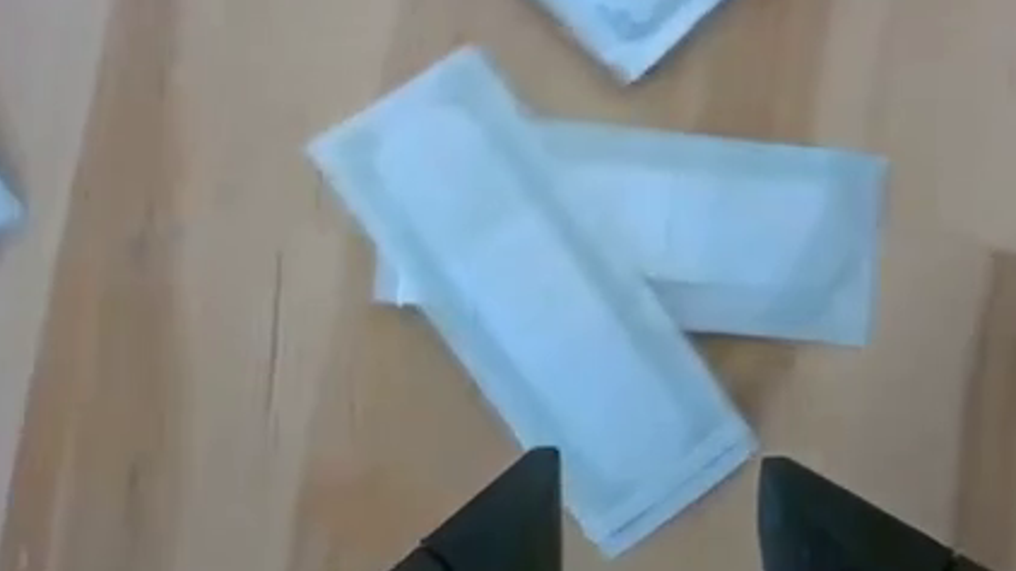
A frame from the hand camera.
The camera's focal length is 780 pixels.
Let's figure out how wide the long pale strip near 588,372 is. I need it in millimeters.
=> 31 mm
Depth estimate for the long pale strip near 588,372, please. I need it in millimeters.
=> 137 mm
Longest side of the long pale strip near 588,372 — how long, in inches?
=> 3 in
